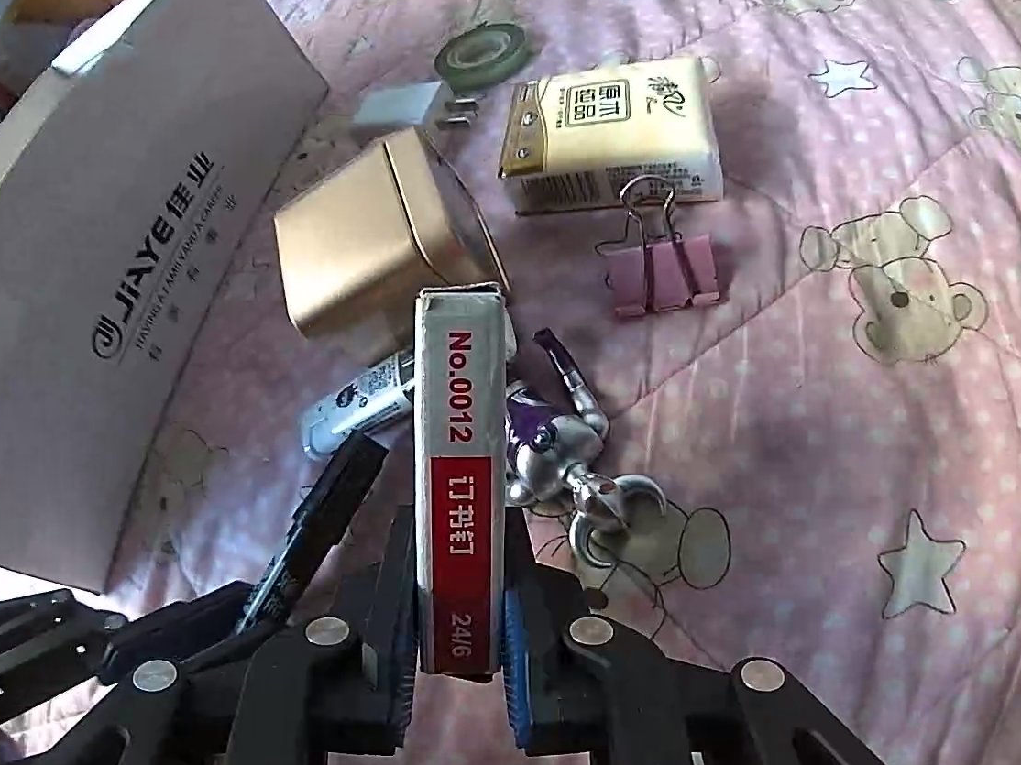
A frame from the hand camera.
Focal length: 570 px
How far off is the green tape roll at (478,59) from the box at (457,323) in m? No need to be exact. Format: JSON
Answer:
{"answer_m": 0.22}
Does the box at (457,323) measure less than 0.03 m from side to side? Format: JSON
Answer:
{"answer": true}
